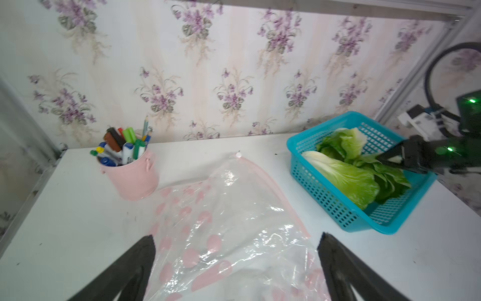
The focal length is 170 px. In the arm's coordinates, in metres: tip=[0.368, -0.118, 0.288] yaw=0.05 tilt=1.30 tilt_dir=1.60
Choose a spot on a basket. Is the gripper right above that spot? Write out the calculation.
Basket: at (383, 217)
Going straight down, the gripper lands: below the image
Error right in the image ≈ 0.323 m
Error up in the image ≈ 0.131 m
Image right, in the arm's axes = (cos(yaw), sin(yaw)) = (cos(0.05), sin(0.05)) = (0.999, 0.050)
Image up, in the arm's axes = (-sin(yaw), cos(yaw)) = (-0.050, 0.999)
Move = error right × image right + error up × image up = 0.323 × (0.999, 0.050) + 0.131 × (-0.050, 0.999) = (0.316, 0.147) m
Target = tip + move = (0.368, -0.118) + (0.316, 0.147) = (0.684, 0.029) m
Distance to move = √(0.316² + 0.147²) = 0.349 m
Lined up (within 0.02 m)? 0.349 ≥ 0.02, so no
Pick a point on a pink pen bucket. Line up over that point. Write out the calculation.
Pink pen bucket: at (134, 178)
Going straight down, the gripper lands: below the image
Error right in the image ≈ -0.198 m
Error up in the image ≈ 0.184 m
Image right, in the arm's axes = (cos(yaw), sin(yaw)) = (cos(0.05), sin(0.05)) = (0.999, 0.050)
Image up, in the arm's axes = (-sin(yaw), cos(yaw)) = (-0.050, 0.999)
Move = error right × image right + error up × image up = -0.198 × (0.999, 0.050) + 0.184 × (-0.050, 0.999) = (-0.207, 0.174) m
Target = tip + move = (0.368, -0.118) + (-0.207, 0.174) = (0.161, 0.056) m
Distance to move = √((-0.207)² + 0.174²) = 0.270 m
Lined up before the move (within 0.02 m)? 0.270 ≥ 0.02, so no
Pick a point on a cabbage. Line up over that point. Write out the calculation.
Cabbage: at (353, 180)
Going straight down, the gripper lands: below the image
Error right in the image ≈ 0.278 m
Error up in the image ≈ 0.199 m
Image right, in the arm's axes = (cos(yaw), sin(yaw)) = (cos(0.05), sin(0.05)) = (0.999, 0.050)
Image up, in the arm's axes = (-sin(yaw), cos(yaw)) = (-0.050, 0.999)
Move = error right × image right + error up × image up = 0.278 × (0.999, 0.050) + 0.199 × (-0.050, 0.999) = (0.268, 0.213) m
Target = tip + move = (0.368, -0.118) + (0.268, 0.213) = (0.636, 0.095) m
Distance to move = √(0.268² + 0.213²) = 0.342 m
Lined up before the move (within 0.02 m)? 0.342 ≥ 0.02, so no
